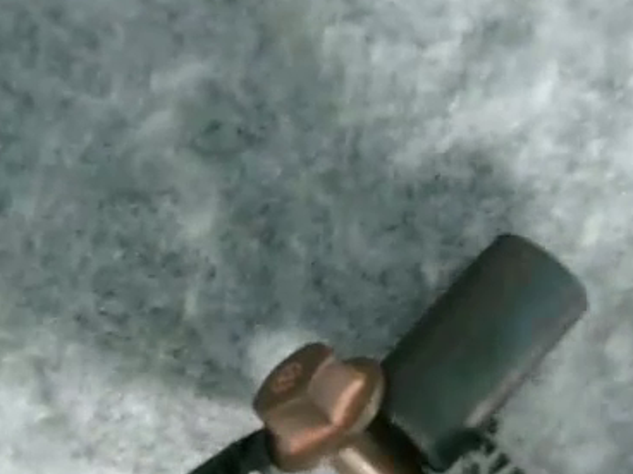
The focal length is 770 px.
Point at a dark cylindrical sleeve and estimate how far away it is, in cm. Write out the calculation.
Location: (485, 340)
Edges: (405, 429), (552, 257)
Apparent size = √((552 - 405)² + (429 - 257)²) = 226 px
Physical size ≈ 3.4 cm
Depth = focal length × physical size / apparent size = 770 × 3.4 / 226 = 11.6 cm
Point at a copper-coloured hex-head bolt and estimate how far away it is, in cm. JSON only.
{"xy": [319, 406], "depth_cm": 10.1}
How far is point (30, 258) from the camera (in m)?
0.114
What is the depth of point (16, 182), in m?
0.111
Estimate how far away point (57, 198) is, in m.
0.113
